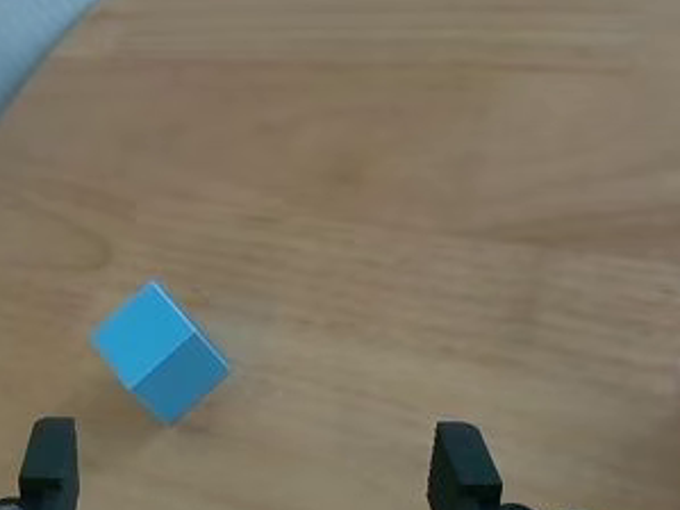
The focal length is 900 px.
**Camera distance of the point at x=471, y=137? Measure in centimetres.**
34 cm

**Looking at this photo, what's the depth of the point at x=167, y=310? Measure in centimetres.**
30 cm

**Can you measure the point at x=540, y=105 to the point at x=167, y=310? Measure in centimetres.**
15 cm

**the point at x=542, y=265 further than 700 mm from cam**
No

